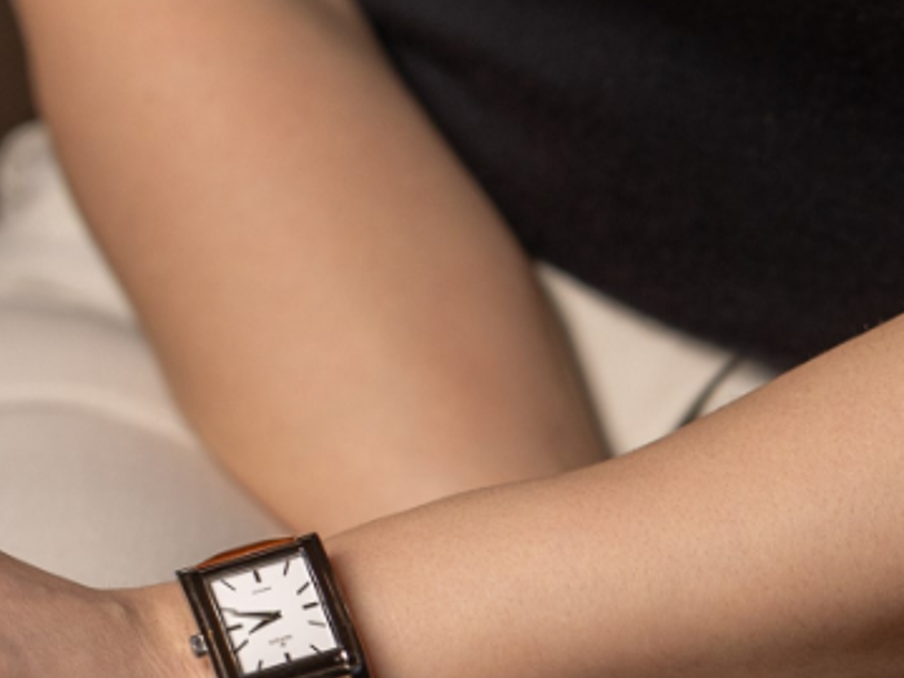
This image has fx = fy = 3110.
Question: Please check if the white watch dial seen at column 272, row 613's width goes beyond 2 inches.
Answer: No

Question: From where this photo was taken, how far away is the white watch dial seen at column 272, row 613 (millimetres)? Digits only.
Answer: 587

